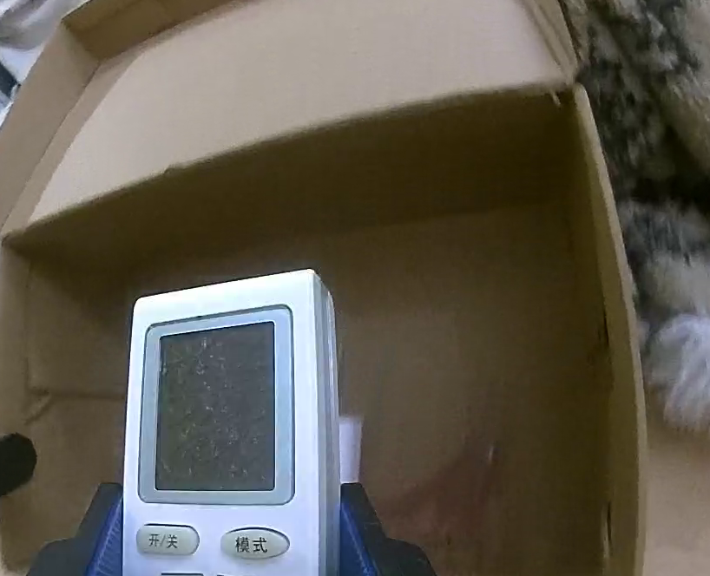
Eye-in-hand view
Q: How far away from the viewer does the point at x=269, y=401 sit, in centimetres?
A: The camera is 10.0 centimetres from the point at x=269, y=401.
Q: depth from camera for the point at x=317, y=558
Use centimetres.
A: About 8.7 centimetres.
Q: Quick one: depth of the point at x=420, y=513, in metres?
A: 0.236 metres.
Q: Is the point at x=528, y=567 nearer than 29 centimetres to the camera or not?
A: yes
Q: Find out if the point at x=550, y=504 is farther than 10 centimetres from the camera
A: yes
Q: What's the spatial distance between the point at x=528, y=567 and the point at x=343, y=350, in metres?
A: It's about 0.141 metres.
